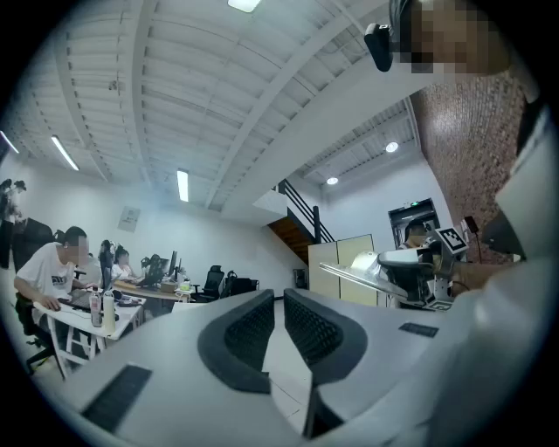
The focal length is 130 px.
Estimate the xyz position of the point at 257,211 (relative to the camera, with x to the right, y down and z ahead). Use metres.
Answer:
(-0.737, -0.329, 3.968)

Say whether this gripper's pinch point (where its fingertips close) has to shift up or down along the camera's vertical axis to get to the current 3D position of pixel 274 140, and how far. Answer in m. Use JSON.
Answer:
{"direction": "up", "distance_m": 1.493}

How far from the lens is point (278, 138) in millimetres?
1993

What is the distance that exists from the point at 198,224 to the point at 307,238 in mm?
3950

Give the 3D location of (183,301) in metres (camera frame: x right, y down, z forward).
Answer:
(-1.417, 1.154, 1.488)

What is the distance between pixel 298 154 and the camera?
1884mm

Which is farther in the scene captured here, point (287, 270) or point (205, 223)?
point (287, 270)

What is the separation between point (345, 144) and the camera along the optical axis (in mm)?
6082

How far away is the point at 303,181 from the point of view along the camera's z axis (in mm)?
8282

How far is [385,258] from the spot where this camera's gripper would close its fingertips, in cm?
24.9

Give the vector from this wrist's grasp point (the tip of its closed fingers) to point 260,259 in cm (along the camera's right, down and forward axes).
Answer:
(-84.8, 146.6, 509.6)

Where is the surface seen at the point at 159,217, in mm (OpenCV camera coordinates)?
(-3680, -140, 3144)

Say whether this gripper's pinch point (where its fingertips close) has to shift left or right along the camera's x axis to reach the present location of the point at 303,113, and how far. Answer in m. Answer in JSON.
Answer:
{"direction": "right", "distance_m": 0.302}

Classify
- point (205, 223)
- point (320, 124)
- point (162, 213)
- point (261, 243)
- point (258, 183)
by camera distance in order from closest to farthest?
1. point (320, 124)
2. point (258, 183)
3. point (162, 213)
4. point (205, 223)
5. point (261, 243)

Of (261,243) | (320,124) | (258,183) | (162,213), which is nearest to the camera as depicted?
(320,124)

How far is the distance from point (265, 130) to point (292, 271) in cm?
575.1

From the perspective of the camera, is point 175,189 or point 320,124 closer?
point 320,124

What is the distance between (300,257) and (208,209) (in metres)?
4.831

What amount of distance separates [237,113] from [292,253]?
5.903 metres

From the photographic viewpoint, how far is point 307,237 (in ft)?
16.457

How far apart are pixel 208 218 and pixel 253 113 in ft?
12.478

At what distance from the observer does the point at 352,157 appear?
273.43 inches

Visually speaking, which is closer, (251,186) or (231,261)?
(251,186)

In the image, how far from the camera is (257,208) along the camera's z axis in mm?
3739

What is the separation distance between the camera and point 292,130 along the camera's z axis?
1.709 m

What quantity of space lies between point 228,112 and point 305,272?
6.700 meters

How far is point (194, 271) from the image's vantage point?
3.517 meters
